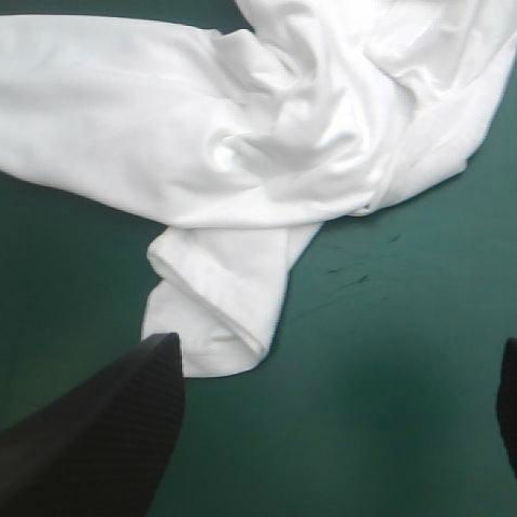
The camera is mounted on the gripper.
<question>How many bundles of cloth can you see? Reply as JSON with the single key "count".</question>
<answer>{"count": 1}</answer>
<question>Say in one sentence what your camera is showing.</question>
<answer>A crumpled piece of white fabric lies on a dark green surface, with dark gripper parts showing at the edges.</answer>
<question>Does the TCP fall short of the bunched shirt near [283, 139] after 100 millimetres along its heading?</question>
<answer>yes</answer>
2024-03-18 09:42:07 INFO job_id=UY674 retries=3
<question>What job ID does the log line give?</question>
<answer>The job ID is UY674.</answer>
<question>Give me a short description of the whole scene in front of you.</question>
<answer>A white garment or cloth is bunched and twisted across the upper part of the view, with one folded end hanging down toward the middle. It rests on a plain dark green surface that has a few dark marks on it. Black gripper fingers are partly visible at the lower left and the right edge.</answer>
